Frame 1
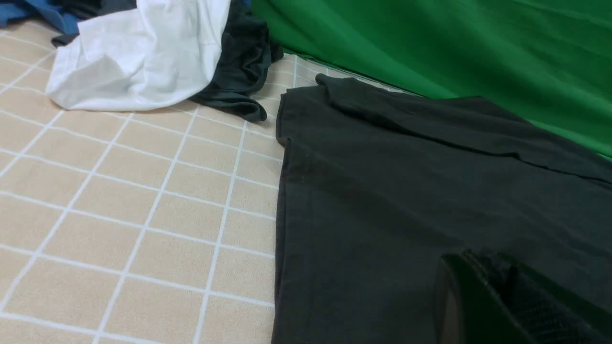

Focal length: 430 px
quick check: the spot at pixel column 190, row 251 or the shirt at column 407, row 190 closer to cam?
the spot at pixel column 190, row 251

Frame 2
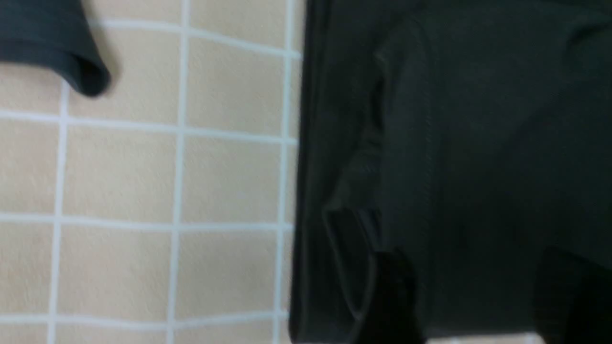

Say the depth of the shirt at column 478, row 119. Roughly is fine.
18 cm

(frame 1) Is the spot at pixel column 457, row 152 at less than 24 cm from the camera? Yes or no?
no

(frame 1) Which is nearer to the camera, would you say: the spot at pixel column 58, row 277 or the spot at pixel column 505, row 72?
the spot at pixel column 58, row 277

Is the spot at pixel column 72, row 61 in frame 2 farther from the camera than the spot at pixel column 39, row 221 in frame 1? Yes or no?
no

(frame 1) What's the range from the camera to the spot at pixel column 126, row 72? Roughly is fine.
38 cm

